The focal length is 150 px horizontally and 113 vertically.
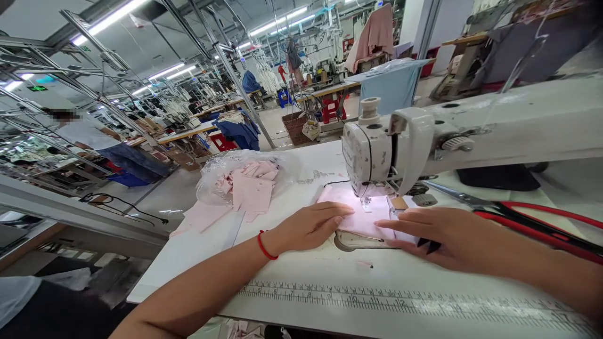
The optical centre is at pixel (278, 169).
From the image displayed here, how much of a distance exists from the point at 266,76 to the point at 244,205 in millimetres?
4362

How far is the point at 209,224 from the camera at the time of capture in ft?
1.18

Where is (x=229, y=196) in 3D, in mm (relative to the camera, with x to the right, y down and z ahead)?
(-136, 100, 407)

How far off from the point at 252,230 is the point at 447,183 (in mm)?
392

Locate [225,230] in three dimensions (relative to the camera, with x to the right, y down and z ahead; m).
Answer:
(-0.121, 0.184, 0.336)

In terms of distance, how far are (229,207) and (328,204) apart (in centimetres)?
25.2

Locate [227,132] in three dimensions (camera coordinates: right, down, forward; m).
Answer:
(-0.584, -0.561, 1.666)

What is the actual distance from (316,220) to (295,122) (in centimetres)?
184.5

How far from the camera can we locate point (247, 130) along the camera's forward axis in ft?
5.50

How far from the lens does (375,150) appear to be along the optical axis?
0.14 meters

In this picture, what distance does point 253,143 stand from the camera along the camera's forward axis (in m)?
1.83

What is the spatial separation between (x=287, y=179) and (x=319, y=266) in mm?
250

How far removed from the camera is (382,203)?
10.89 inches

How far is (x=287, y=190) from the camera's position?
0.38 meters

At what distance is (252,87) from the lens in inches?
158.00

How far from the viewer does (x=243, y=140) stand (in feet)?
5.85

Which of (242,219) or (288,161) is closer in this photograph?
(242,219)

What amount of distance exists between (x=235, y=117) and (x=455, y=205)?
5.875 ft

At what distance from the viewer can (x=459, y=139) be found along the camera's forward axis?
0.11 m

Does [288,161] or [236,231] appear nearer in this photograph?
[236,231]
